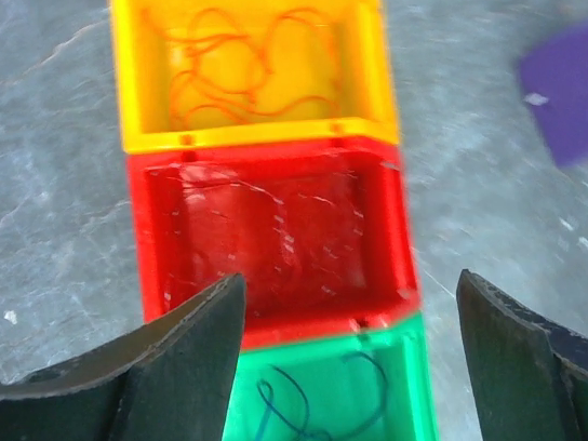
Which is at less depth: pixel x=390, y=302 or pixel x=528, y=291?
Comparing how far pixel x=390, y=302 and pixel x=528, y=291 are from the camera, the nearer is pixel x=390, y=302.
At what distance from the camera does pixel x=227, y=417 appear? No need to be exact.
In this image, the depth of pixel x=227, y=417 is roughly 0.35 metres.
How far is pixel x=75, y=254 from where the picture was taken? No need to be exact.
The camera depth at pixel x=75, y=254 is 0.35 metres.
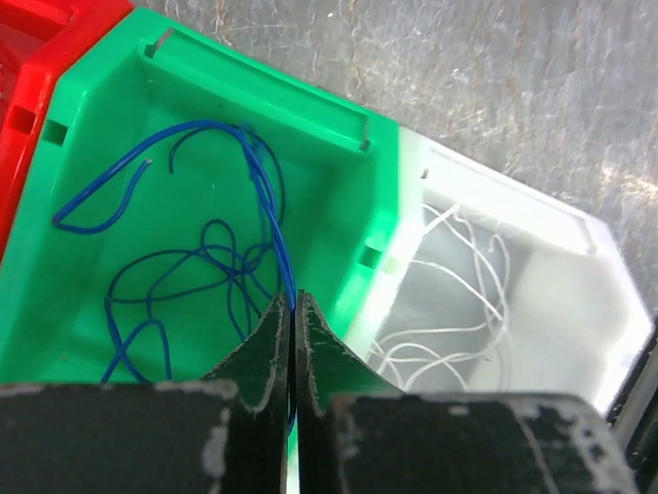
Which is at less depth: pixel x=276, y=60 or pixel x=81, y=209?
Comparing how far pixel x=276, y=60 and pixel x=81, y=209 are from the camera, the nearer is pixel x=81, y=209.
At what distance from the camera does pixel x=490, y=96 appear? No need to be exact.
In this image, the depth of pixel x=490, y=96 is roughly 0.24 metres.
How far is pixel x=229, y=24 from where the picture was taken? No need to be exact.
The camera depth at pixel x=229, y=24 is 0.21 metres.
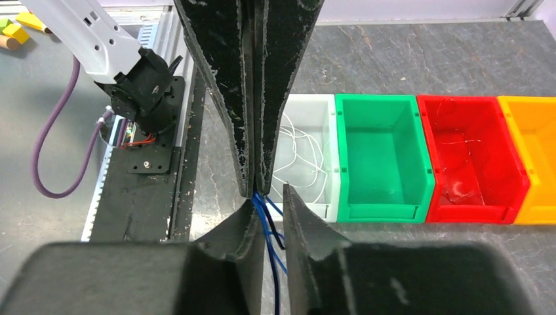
At what distance from the camera does pixel x=236, y=81 appear? No need to be exact.
In this image, the depth of pixel x=236, y=81 is roughly 0.09 metres.
How far is pixel x=376, y=226 from where the picture was taken? No need to be exact.
The camera depth at pixel x=376, y=226 is 0.42 metres.
